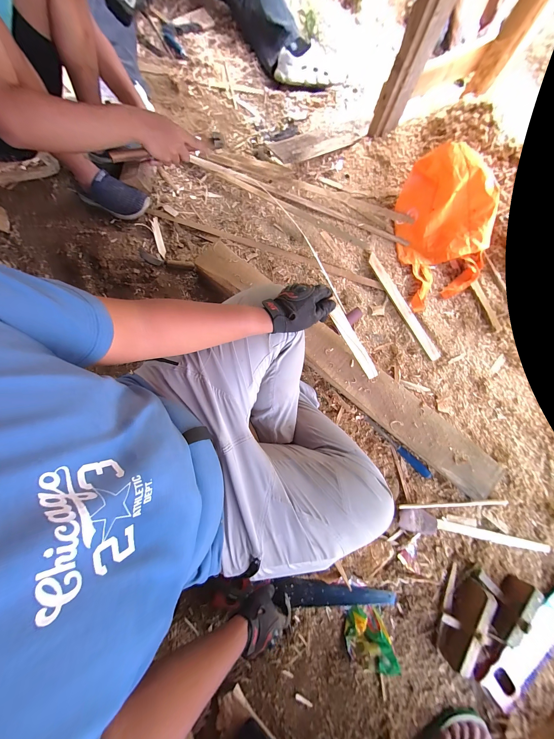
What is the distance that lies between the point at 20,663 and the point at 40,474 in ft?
0.328

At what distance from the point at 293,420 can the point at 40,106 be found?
804 mm

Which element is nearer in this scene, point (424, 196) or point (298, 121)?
point (424, 196)

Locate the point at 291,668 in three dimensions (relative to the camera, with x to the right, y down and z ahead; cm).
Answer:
(3.7, 73.6, 57.9)

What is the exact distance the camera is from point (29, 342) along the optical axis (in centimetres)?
21.0

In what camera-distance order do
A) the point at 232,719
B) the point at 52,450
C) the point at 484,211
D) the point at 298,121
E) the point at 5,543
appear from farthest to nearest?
1. the point at 298,121
2. the point at 484,211
3. the point at 232,719
4. the point at 52,450
5. the point at 5,543

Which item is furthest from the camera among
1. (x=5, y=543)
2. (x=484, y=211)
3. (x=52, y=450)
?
(x=484, y=211)

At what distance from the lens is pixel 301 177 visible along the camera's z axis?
87.8 centimetres

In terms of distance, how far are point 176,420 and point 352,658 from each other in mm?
747

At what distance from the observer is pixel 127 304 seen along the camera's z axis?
1.172 feet

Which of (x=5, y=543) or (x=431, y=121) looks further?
(x=431, y=121)

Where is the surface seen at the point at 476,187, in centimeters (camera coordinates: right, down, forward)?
(59.9, -54.6, 70.6)

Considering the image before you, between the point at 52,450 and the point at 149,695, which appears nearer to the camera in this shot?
the point at 52,450

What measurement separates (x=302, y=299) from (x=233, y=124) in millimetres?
959

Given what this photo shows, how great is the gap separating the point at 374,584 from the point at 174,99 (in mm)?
1799

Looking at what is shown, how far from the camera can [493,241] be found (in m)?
0.793

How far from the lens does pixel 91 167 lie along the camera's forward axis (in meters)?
0.737

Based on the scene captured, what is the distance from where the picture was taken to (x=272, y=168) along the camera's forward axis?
0.869 metres

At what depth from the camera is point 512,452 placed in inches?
27.30

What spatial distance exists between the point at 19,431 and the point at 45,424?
0.016 meters

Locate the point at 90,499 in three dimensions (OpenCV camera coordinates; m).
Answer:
(-0.151, 0.105, 0.190)

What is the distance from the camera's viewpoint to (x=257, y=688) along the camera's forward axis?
1.851 feet

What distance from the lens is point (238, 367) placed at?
1.599 feet
